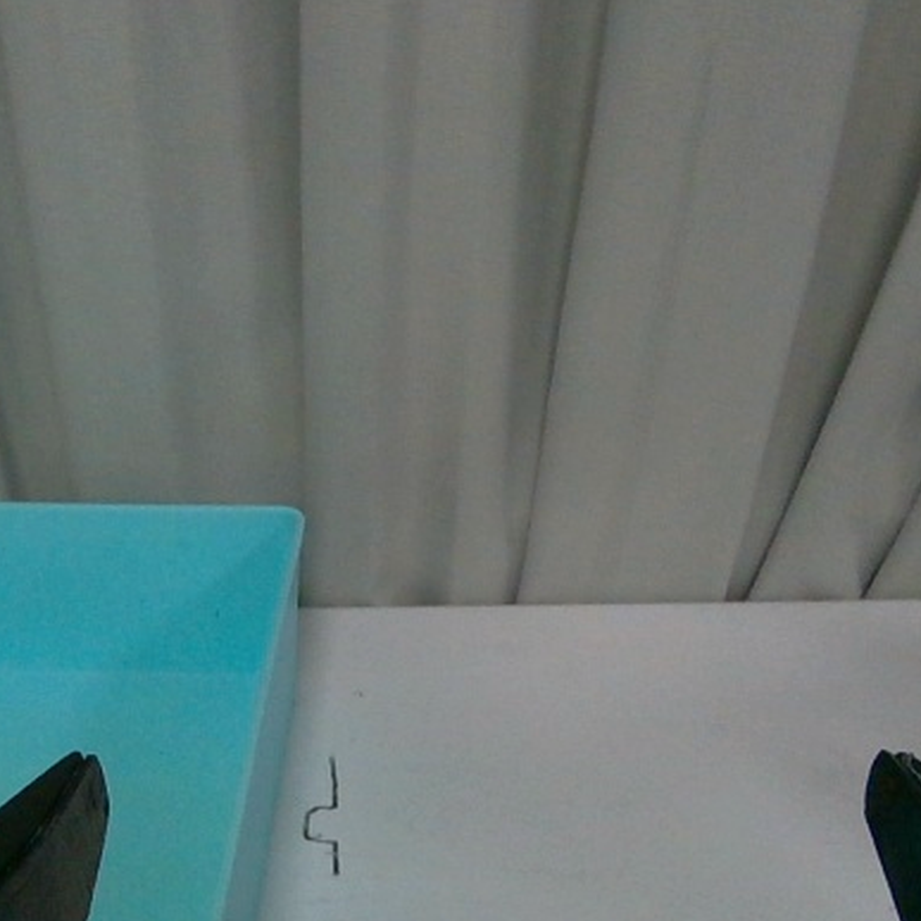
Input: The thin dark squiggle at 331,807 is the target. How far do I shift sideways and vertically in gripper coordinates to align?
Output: You'd move 34 mm to the left and 247 mm down.
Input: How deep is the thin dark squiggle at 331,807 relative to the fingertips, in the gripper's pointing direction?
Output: 244 mm ahead.
